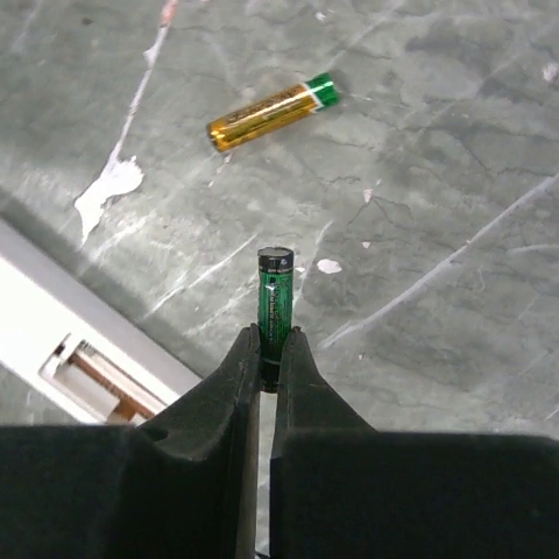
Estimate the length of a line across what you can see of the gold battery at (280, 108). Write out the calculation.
Real size ≈ 4.1 cm
Edges: (211, 139), (333, 86)
Size in pixels = √((333 − 211)² + (139 − 86)²) = 133 px
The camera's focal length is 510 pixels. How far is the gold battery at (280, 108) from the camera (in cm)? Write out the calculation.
Depth = focal length × real size ÷ size in pixels = 510 × 4.1 ÷ 133 = 15.7 cm
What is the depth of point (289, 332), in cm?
13.8
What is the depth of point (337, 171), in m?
0.17
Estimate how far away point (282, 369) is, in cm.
10.9
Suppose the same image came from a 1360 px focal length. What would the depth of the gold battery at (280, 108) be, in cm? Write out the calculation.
Depth = focal length × real size ÷ size in pixels = 1360 × 4.1 ÷ 133 = 41.9 cm
